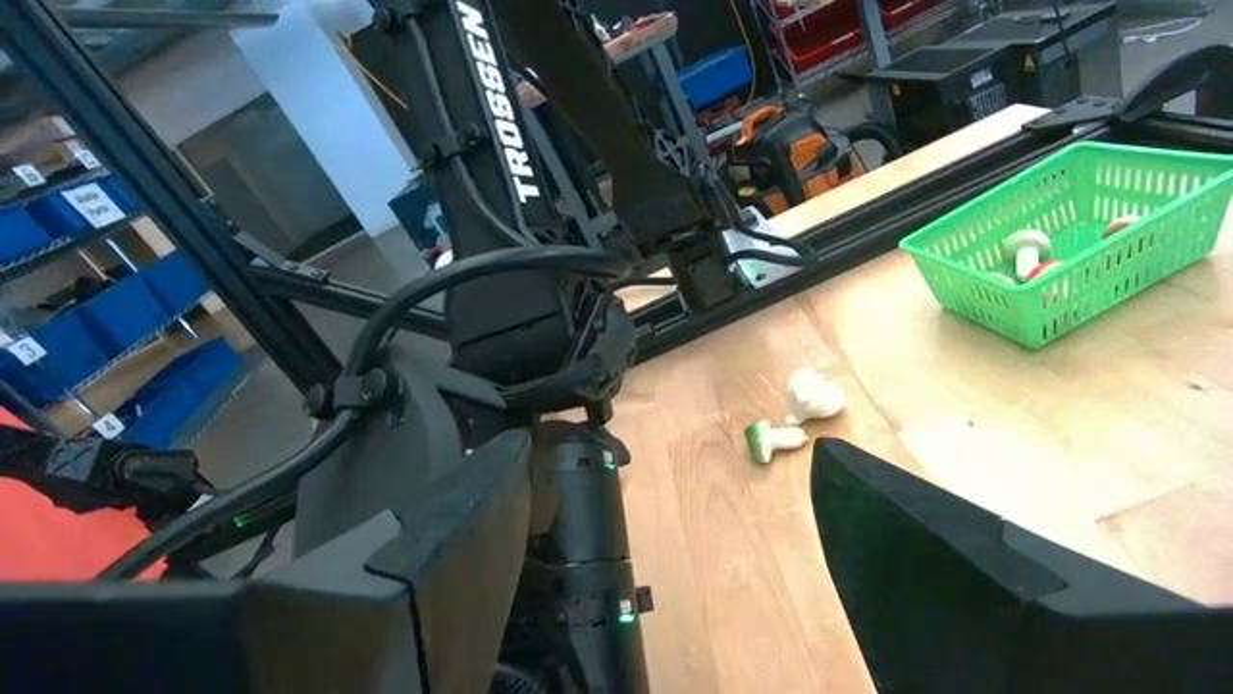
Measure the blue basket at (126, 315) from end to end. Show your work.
Actual size ≈ 30.1 cm
Edges: (107, 287), (140, 339)
Size in pixels = √((140 − 107)² + (339 − 287)²) = 62 px
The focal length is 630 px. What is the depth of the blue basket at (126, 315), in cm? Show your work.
Depth = focal length × actual size ÷ size in pixels = 630 × 30.1 ÷ 62 = 305.9 cm
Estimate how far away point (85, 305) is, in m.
3.108
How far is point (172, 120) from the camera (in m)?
4.300
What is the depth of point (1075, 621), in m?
0.054
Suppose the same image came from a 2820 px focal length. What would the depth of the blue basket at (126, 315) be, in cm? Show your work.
Depth = focal length × actual size ÷ size in pixels = 2820 × 30.1 ÷ 62 = 1369.1 cm
